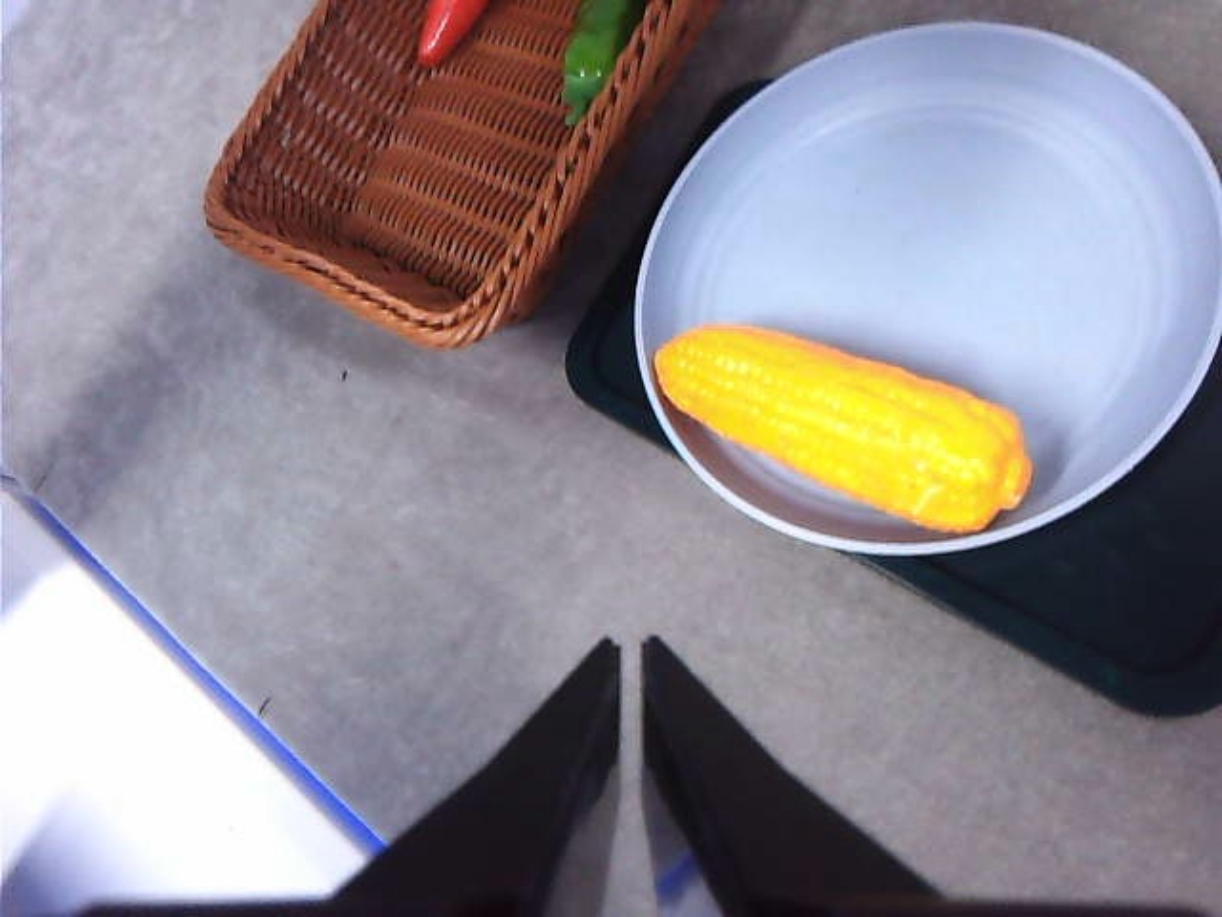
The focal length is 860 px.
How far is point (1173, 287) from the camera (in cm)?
28.0
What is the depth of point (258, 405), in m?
0.447
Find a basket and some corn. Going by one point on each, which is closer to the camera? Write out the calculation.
Basket: pixel (411, 182), depth ~ 43.6 cm
Corn: pixel (842, 425), depth ~ 27.9 cm
Depths: 27.9 < 43.6
Closer to the camera: corn
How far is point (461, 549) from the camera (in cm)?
37.6
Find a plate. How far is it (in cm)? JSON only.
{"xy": [1070, 172], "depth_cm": 31.2}
